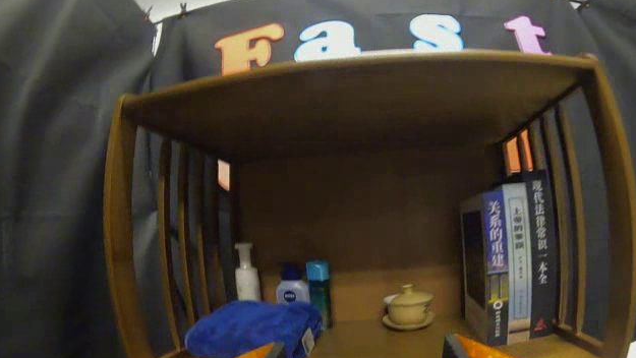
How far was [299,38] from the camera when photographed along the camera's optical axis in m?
1.246

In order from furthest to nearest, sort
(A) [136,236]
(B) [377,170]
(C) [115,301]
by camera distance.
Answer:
(A) [136,236], (B) [377,170], (C) [115,301]

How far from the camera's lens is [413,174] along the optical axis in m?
0.618

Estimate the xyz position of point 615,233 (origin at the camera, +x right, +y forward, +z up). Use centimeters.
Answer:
(30.0, 23.5, -5.5)

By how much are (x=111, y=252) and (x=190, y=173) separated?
0.770 ft

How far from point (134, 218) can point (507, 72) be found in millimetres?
1102

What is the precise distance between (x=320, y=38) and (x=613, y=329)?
52.79 inches

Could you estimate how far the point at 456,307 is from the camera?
0.539 meters

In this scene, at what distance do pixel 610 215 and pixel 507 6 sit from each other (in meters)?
1.387

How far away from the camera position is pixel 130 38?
120.5 cm

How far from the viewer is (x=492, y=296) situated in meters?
0.367

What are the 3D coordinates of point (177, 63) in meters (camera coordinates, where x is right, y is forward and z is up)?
(-0.648, 1.341, 0.608)

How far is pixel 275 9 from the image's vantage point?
1336 millimetres

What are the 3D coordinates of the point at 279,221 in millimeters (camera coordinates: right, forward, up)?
(-77, 647, -93)

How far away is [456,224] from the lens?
0.579m

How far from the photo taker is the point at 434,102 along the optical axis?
15.95 inches

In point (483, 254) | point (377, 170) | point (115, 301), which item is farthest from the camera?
point (377, 170)

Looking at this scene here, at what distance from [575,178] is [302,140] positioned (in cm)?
42.3

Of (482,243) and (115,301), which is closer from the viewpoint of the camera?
(115,301)

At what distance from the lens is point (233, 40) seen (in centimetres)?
132.3

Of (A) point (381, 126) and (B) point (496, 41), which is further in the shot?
(B) point (496, 41)

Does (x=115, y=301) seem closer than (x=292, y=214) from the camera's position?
Yes

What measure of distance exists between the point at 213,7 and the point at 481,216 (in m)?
1.685
